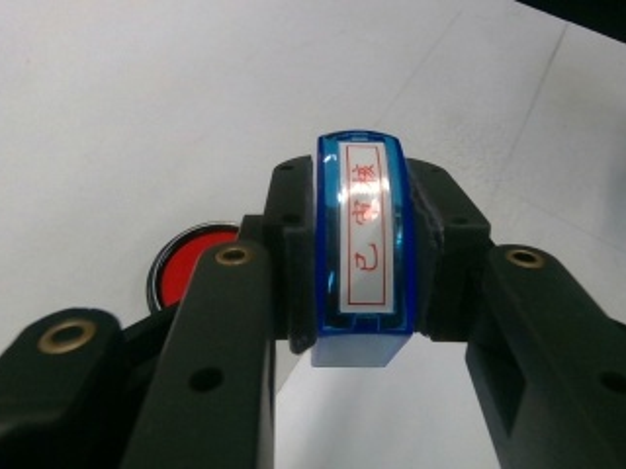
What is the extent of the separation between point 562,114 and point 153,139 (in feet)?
0.99

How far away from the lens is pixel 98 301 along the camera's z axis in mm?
207

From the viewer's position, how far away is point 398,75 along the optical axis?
325 mm

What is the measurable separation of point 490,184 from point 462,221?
215 millimetres

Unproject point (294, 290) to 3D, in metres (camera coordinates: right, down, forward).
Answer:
(-0.004, 0.011, 0.087)

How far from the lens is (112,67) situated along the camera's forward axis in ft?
0.96

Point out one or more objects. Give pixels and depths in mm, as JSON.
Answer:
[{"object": "blue stamp", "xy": [364, 245], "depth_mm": 88}]

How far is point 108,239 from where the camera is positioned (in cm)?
22.5

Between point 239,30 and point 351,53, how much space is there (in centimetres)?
8.9

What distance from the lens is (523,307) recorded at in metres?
0.07

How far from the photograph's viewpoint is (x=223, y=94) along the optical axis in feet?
0.96

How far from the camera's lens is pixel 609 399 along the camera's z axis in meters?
0.05

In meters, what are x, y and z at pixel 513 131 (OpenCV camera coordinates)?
(0.148, -0.076, 0.307)

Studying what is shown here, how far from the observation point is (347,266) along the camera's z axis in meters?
0.09

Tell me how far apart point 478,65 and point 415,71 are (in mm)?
59

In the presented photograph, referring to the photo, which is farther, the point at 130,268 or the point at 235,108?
the point at 235,108

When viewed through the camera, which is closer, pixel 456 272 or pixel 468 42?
pixel 456 272

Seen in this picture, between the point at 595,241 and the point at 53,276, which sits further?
the point at 595,241
